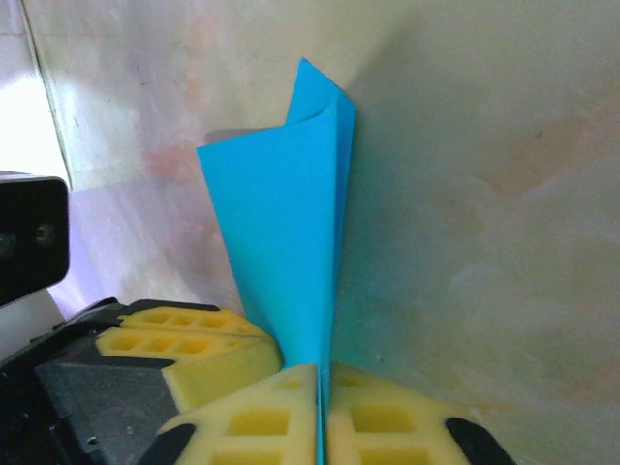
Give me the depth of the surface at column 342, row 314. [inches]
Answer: 4.1 in
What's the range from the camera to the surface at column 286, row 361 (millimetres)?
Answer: 135 mm
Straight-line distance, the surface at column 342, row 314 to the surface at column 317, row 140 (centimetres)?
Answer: 4.9 cm
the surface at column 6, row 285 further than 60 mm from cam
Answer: Yep
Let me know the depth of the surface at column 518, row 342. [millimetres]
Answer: 67 mm
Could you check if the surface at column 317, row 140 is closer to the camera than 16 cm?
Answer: Yep
